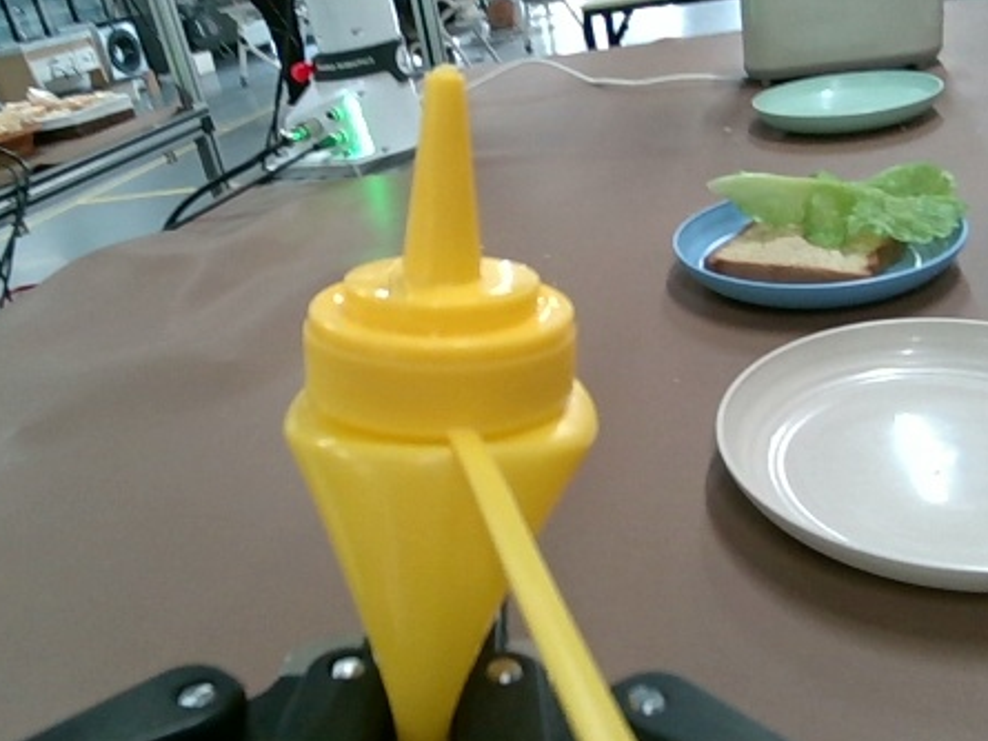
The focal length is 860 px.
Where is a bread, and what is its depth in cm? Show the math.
Position in the image: (762, 254)
Edges: (717, 247), (887, 267)
Size in the image = sqrt((887 - 717)^2 + (267 - 247)^2) = 171 px
Physical size ≈ 11.4 cm
Depth = focal length * physical size / size in the image = 860 * 11.4 / 171 = 57.3 cm
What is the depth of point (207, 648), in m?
0.371
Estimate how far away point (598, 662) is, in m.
0.328
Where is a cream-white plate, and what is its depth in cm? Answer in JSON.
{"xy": [944, 453], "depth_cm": 39.4}
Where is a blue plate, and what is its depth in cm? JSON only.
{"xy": [709, 227], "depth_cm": 65.8}
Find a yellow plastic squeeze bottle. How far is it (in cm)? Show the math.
Position in the image: (442, 338)
Edges: (309, 483), (591, 401)
Size in the image = sqrt((591 - 309)^2 + (483 - 401)^2) = 294 px
Physical size ≈ 4.0 cm
Depth = focal length * physical size / size in the image = 860 * 4.0 / 294 = 11.7 cm
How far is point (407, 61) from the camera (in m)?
1.158
